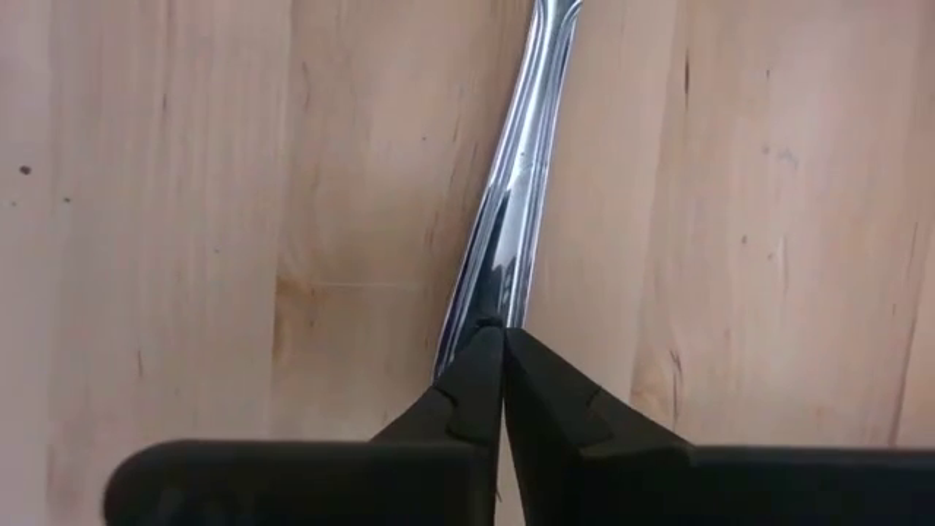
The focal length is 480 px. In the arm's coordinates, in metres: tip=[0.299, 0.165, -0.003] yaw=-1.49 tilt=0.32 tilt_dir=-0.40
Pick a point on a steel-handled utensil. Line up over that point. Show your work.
Steel-handled utensil: pixel (494, 276)
Going straight down, the gripper lands at: (500, 337)
Error right in the picture ~ -0.003 m
Error up in the picture ~ 0.016 m
Picture right, in the arm's axes = (cos(yaw), sin(yaw)) = (cos(-1.49), sin(-1.49)) = (0.081, -0.997)
Picture up, in the arm's axes = (-sin(yaw), cos(yaw)) = (0.997, 0.081)
Move = error right * picture right + error up * picture up = -0.003 * (0.081, -0.997) + 0.016 * (0.997, 0.081) = (0.016, 0.004) m
New position = tip + move = (0.299, 0.165) + (0.016, 0.004) = (0.315, 0.169) m
Length of the move = sqrt(0.016**2 + 0.004**2) = 0.016 m
Lined up before the move (within 0.02 m)? 0.016 < 0.02, so yes
